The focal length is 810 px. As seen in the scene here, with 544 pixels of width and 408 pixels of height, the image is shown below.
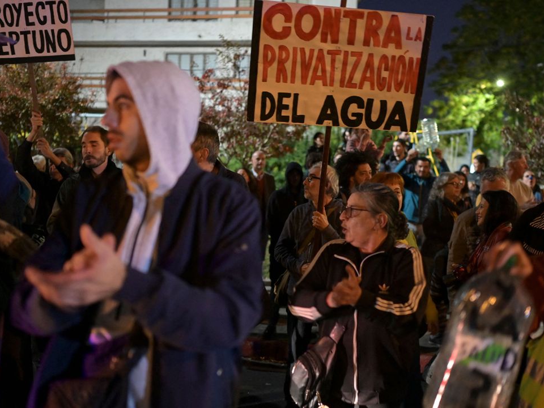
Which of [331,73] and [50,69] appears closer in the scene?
[331,73]

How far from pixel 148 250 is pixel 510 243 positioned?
133 cm

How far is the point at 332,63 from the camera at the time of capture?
6466 millimetres

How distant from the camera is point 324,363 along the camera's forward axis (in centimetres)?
462

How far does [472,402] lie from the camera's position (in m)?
3.12

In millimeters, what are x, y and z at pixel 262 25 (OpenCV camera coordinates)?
(-74, -1418, 6403)

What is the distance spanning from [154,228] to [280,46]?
159 inches

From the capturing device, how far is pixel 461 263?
752 centimetres

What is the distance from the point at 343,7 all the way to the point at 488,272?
396 centimetres

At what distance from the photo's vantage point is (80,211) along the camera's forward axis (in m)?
2.78

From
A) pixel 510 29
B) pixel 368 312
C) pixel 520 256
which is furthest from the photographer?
pixel 510 29

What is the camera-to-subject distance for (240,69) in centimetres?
2726

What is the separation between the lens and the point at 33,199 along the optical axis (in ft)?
27.5

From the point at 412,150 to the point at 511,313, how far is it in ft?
37.1

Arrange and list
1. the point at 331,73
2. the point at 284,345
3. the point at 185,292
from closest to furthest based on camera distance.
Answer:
1. the point at 185,292
2. the point at 331,73
3. the point at 284,345

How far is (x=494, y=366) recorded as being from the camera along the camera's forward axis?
309 centimetres

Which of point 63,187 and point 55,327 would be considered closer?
point 55,327

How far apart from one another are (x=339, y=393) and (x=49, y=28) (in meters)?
5.23

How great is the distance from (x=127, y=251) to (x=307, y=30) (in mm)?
4149

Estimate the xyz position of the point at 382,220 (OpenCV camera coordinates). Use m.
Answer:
(0.66, 0.10, 4.79)

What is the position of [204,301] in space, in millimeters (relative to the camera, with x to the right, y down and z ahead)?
(-205, 294, 2452)

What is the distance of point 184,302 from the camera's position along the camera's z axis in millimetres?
2390

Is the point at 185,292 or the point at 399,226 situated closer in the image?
the point at 185,292
